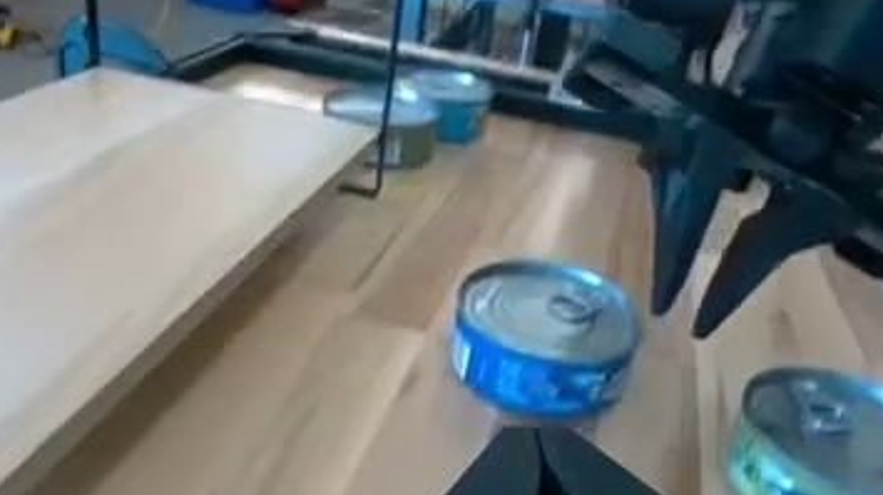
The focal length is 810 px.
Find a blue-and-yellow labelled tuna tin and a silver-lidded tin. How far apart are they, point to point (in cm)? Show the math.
Blue-and-yellow labelled tuna tin: pixel (548, 319), depth ≈ 35.2 cm
Silver-lidded tin: pixel (846, 463), depth ≈ 30.1 cm
Difference in the image plane ≈ 12.0 cm
Depth difference = 35.2 − 30.1 = 5.1 cm
Distance = √(difference in the image plane² + depth difference²) = √(12.0² + 5.1²) = 13.0 cm
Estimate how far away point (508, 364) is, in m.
0.334
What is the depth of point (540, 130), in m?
0.690
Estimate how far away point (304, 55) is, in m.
0.730
